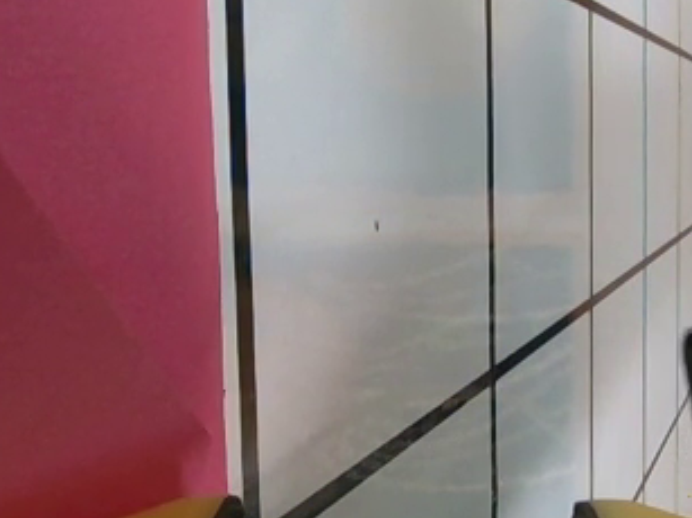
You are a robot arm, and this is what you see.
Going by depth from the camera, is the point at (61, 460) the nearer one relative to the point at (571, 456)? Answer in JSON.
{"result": true}
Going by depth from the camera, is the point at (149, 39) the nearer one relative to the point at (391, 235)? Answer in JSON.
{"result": true}
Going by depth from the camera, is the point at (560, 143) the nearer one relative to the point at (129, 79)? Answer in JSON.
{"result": false}
